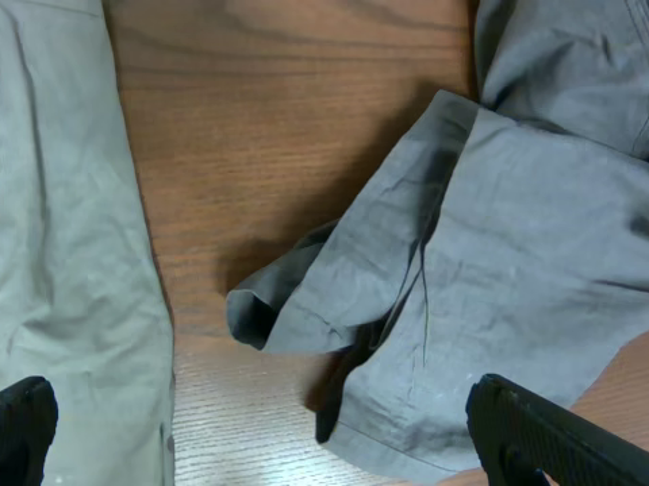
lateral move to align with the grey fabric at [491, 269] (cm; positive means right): 15.1
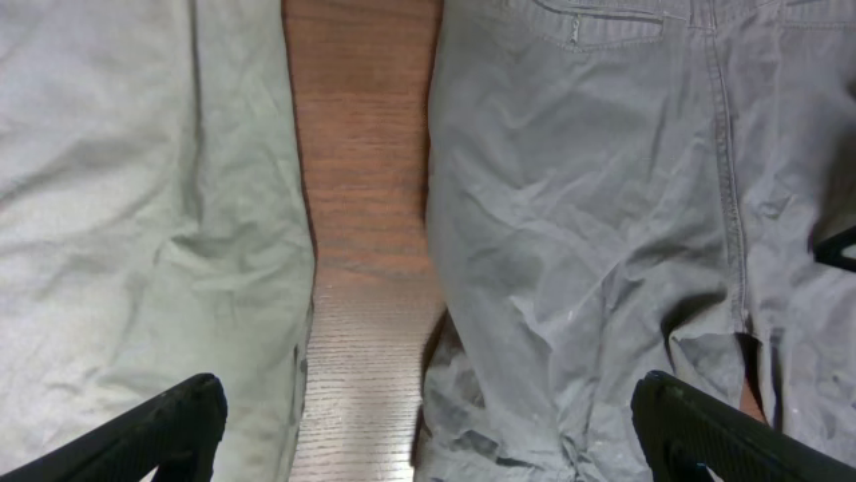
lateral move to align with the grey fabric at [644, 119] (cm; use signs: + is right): 17.1
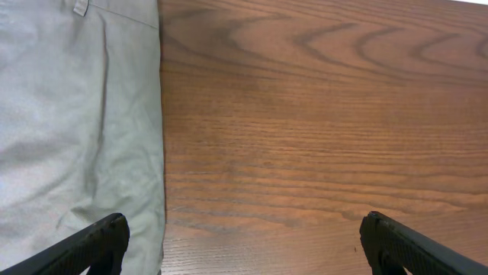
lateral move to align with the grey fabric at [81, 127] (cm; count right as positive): -16.1
